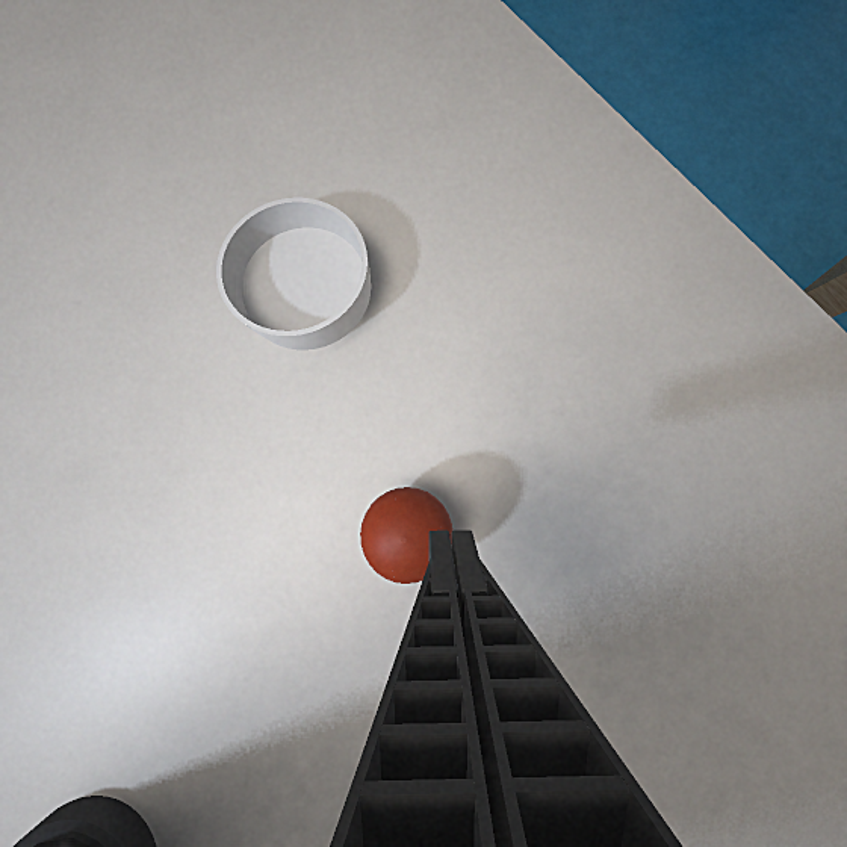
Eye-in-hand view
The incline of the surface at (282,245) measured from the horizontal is 0 degrees.
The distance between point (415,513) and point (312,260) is 21 cm.
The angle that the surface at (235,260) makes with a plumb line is 4 degrees.
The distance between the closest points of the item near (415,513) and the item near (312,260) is 12 cm.
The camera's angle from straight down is 10 degrees.
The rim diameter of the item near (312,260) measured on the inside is 10 cm.
